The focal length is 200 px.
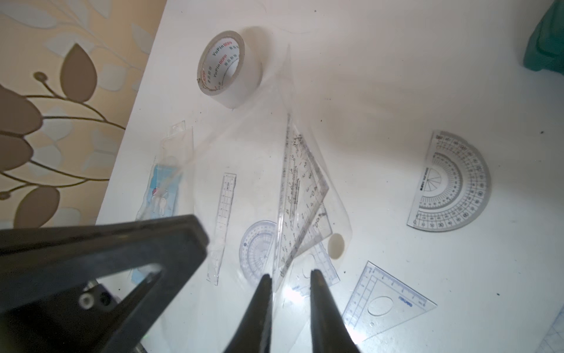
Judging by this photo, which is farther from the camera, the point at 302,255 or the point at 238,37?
the point at 238,37

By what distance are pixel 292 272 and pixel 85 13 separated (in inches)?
25.47

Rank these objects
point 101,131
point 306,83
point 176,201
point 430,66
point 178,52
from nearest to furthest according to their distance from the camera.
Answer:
1. point 430,66
2. point 306,83
3. point 176,201
4. point 178,52
5. point 101,131

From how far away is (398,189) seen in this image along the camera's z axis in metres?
0.215

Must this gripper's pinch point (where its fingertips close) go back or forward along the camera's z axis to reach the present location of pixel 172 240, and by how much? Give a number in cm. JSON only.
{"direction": "back", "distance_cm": 2.2}

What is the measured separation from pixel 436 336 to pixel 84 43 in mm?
760

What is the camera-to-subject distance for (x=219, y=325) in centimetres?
29.1

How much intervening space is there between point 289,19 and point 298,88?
0.114 metres

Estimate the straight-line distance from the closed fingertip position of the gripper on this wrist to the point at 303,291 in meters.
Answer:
0.175

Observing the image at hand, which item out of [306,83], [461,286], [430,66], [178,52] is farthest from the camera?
[178,52]

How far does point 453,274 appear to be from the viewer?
18.6 centimetres

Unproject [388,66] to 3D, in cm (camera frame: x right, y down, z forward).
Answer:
(12.2, -11.8, 23.7)

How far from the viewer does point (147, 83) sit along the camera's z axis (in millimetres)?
470

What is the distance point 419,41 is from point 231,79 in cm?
23.9

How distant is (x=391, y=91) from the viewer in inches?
9.13

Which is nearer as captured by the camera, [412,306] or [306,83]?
[412,306]

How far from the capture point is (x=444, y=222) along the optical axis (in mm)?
194

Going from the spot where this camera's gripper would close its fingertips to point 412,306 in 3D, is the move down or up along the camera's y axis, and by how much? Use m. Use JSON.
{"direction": "down", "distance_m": 0.073}

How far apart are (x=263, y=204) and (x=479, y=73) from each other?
28.0 cm

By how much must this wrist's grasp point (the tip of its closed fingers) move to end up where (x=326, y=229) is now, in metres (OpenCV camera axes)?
(0.048, 0.014, 0.147)

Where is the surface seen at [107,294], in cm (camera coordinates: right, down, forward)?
(-7.5, 4.7, 8.2)

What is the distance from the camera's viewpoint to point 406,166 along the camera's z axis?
0.705 ft

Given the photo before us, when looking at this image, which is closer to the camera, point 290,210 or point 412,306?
point 412,306

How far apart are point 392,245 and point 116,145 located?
26.61 inches

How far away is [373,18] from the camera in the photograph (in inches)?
9.96

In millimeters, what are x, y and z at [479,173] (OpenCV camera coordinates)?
(184, 1, 188)

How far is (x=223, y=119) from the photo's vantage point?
345 millimetres
